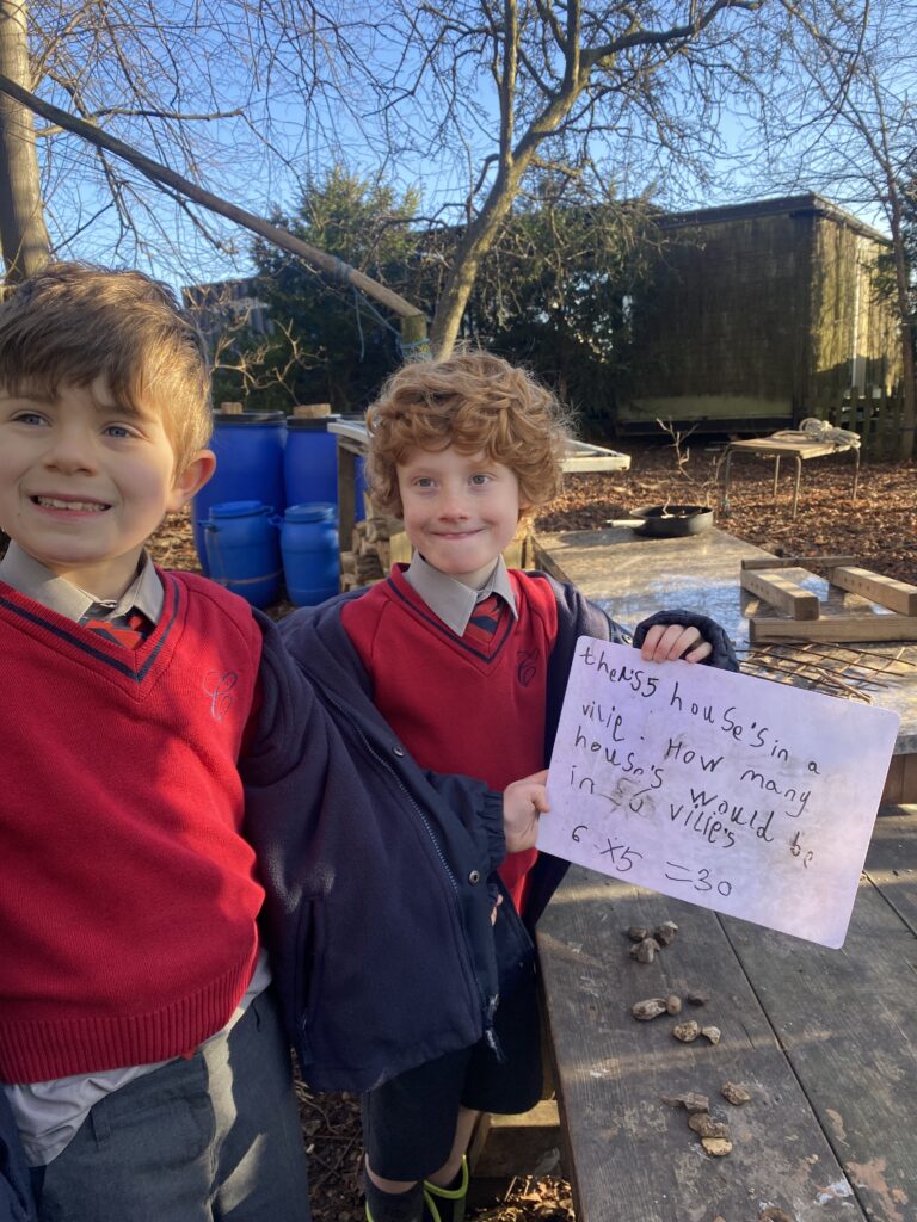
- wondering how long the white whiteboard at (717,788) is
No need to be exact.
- I'd put the white whiteboard at (717,788) at 0.30 m.
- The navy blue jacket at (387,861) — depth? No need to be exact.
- 0.96 m, roughly.
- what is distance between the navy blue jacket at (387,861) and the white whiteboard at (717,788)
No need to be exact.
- Roughly 0.31 m in a straight line.
